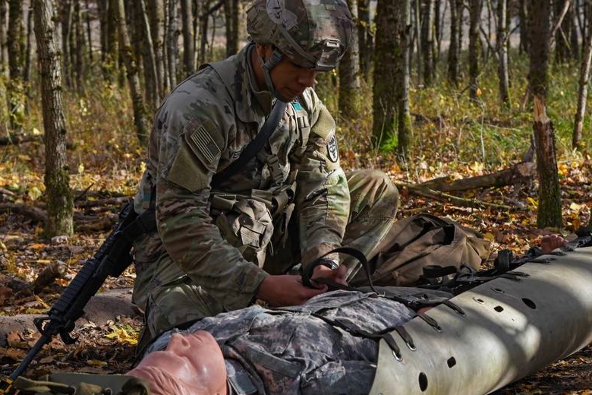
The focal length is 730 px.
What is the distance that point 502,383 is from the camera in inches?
98.6

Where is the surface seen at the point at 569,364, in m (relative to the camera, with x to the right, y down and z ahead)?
(1.13, 0.69, 2.95)

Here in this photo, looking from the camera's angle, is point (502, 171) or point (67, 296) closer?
point (67, 296)

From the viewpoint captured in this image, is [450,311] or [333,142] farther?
[333,142]

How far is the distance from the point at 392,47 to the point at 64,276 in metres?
4.35

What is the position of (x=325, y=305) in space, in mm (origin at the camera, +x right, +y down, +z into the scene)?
(105, 380, 2548)

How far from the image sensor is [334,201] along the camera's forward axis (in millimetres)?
3554

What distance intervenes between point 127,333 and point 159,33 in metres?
7.58

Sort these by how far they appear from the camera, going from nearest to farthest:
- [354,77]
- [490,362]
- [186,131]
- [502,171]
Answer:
[490,362] → [186,131] → [502,171] → [354,77]

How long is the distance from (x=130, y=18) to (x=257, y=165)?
19.7 meters

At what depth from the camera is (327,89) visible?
10.4 m

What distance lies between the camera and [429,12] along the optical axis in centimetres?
1495

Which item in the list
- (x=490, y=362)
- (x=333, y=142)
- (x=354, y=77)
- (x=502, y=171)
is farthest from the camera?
(x=354, y=77)

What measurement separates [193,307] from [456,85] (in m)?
9.66

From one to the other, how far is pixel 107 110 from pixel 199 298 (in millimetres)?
8902

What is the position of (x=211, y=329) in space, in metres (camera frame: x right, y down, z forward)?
(-0.28, 0.44, 2.42)

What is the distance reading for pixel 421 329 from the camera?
2.32m

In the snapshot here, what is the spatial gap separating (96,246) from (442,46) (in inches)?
2012

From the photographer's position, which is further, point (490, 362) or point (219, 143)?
point (219, 143)

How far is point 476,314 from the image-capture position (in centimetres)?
250

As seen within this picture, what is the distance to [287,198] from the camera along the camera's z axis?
139 inches

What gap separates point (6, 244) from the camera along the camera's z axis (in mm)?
6075

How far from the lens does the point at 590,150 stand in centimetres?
727
